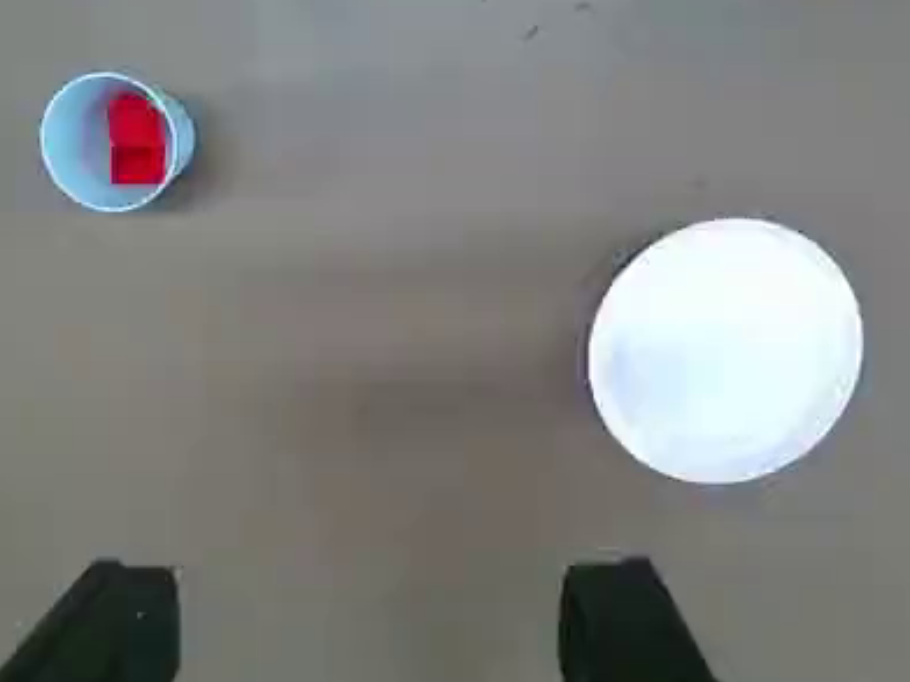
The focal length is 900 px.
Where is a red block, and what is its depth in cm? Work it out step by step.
Pixel: (136, 143)
Endpoints: (138, 91), (138, 185)
Size in pixels = 185 - 91 = 94 px
Physical size ≈ 5.7 cm
Distance = focal length × physical size / size in pixels = 900 × 5.7 / 94 = 54.6 cm
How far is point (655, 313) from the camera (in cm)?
60.2
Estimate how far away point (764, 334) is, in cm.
60.8
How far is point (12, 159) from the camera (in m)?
0.58
